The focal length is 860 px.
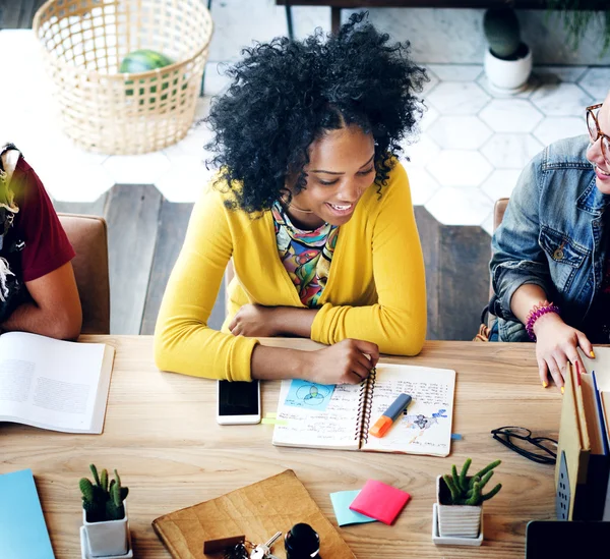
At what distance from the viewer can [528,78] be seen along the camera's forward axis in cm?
370

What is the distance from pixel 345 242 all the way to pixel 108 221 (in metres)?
1.48

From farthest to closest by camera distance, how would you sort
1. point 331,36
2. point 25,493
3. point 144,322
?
point 144,322 > point 331,36 > point 25,493

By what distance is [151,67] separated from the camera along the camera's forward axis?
3344mm

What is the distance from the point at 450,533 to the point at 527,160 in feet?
7.42

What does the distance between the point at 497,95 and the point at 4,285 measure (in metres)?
2.55

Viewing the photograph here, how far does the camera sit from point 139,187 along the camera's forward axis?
3.16 m

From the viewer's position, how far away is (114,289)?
9.15 ft

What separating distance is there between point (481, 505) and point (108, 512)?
0.54 m

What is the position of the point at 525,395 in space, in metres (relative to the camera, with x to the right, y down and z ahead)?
(0.39, 0.21, 1.54)

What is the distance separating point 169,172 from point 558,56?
5.98 ft

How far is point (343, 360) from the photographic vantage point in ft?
5.04

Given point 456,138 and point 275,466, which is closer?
point 275,466

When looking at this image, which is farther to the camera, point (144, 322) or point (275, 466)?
point (144, 322)

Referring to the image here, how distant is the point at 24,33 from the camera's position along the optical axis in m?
3.87

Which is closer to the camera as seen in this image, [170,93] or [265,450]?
[265,450]

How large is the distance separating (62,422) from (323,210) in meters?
0.61

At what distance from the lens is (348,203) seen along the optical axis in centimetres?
159

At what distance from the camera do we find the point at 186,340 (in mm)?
1586

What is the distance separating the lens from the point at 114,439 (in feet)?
4.82

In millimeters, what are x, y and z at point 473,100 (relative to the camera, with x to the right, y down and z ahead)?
(707, -752, 3613)

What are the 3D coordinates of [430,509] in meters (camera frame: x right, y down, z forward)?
(0.20, 0.36, 1.36)

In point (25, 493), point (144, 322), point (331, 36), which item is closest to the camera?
point (25, 493)
